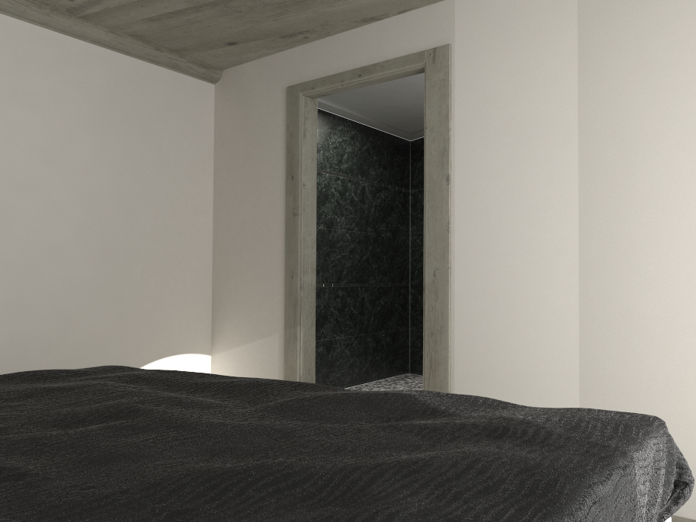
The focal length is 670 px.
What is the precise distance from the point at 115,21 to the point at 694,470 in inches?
171

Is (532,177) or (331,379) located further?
(331,379)

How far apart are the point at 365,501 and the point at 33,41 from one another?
430 centimetres

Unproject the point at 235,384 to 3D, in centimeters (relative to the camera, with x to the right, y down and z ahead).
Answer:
(-36, 41, 228)

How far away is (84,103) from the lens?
4734mm

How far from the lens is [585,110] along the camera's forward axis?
3365mm

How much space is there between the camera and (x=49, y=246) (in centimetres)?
454

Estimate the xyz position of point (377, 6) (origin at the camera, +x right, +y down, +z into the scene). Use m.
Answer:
(0.18, -1.55, 4.07)

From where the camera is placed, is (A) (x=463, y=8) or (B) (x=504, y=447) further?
(A) (x=463, y=8)

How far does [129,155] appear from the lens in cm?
500

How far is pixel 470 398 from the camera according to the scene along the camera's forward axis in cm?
190

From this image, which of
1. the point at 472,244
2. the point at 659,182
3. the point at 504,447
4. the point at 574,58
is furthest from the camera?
the point at 472,244

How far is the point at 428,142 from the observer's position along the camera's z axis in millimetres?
3956

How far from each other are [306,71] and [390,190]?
120 inches

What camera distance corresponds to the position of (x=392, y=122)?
285 inches

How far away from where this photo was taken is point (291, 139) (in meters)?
4.88

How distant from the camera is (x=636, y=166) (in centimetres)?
315

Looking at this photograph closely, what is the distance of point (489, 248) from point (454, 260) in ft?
0.75

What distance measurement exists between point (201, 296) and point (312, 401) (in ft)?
12.4

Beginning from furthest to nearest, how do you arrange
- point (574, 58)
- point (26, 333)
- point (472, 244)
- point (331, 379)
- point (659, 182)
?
point (331, 379) → point (26, 333) → point (472, 244) → point (574, 58) → point (659, 182)

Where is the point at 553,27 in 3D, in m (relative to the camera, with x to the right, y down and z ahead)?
(1.11, -1.28, 3.49)

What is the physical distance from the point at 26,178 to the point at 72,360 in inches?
46.1

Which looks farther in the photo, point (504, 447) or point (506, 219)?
point (506, 219)
